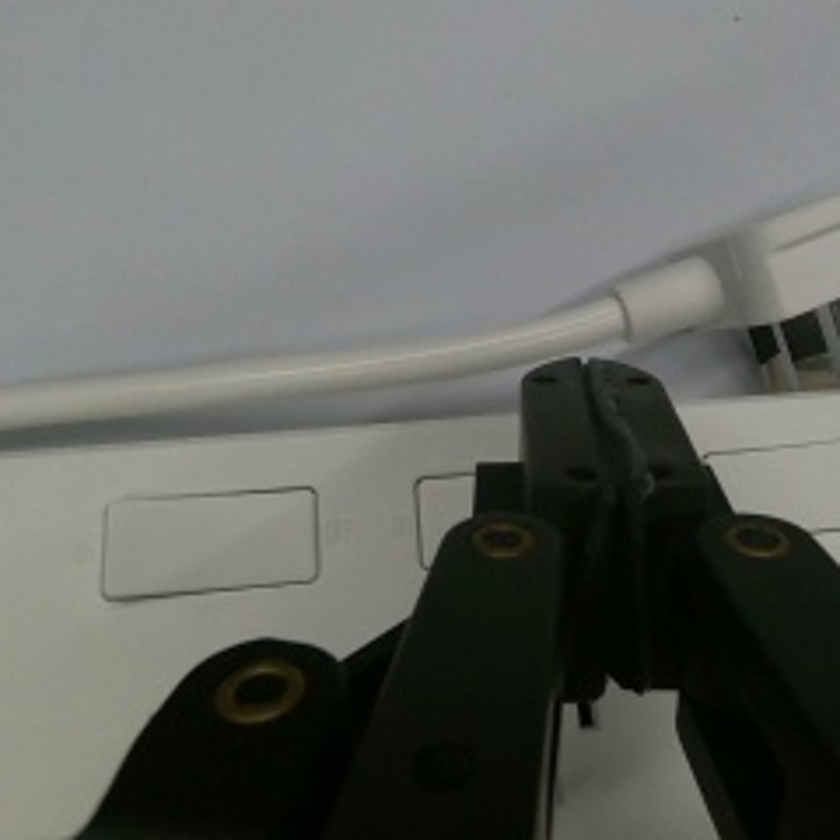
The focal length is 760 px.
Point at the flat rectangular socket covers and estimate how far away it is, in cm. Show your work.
Location: (211, 540)
Opposite edges: (104, 550), (317, 538)
Size in pixels = sqrt((317 - 104)^2 + (550 - 538)^2) = 213 px
Real size ≈ 2.9 cm
Distance = focal length * real size / size in pixels = 760 * 2.9 / 213 = 10.3 cm
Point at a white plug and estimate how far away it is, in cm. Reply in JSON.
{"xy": [820, 253], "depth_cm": 12.1}
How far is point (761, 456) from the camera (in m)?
0.12
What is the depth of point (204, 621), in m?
0.10
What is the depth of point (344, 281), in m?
0.15
